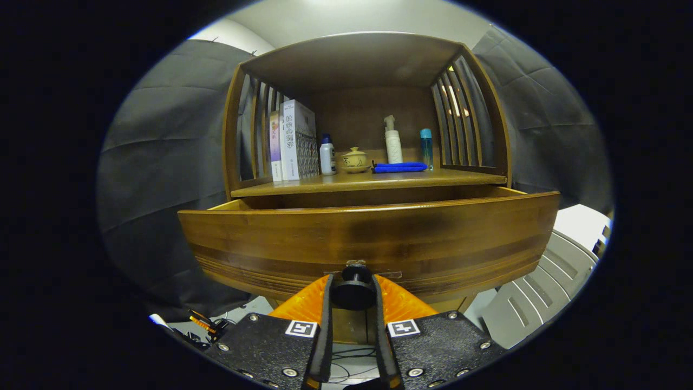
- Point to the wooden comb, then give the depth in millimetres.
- This image doesn't seem to have a wooden comb in it.
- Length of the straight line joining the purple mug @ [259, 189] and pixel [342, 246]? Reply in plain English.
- No purple mug in view, so I can't say.
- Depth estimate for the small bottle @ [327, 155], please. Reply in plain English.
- Looking through the camera, the small bottle @ [327, 155] is about 471 millimetres away.
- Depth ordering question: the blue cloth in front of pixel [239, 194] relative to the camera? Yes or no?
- No.
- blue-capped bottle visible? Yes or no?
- Yes.
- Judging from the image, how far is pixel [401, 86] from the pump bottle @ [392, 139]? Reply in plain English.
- Going straight from pixel [401, 86] to the pump bottle @ [392, 139] covers 277 millimetres.
